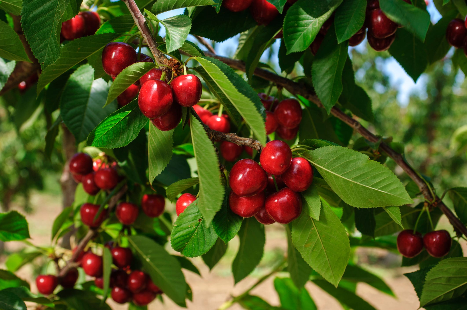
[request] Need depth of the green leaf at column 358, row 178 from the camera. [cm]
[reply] Somewhere near 30 cm.
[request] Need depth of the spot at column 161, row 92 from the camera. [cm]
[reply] Somewhere near 28 cm.
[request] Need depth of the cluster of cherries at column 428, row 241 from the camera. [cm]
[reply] Somewhere near 42 cm.
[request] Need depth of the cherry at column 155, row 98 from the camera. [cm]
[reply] Somewhere near 27 cm.
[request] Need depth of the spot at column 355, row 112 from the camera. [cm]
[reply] Somewhere near 47 cm.
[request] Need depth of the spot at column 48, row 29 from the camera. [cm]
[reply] Somewhere near 31 cm.
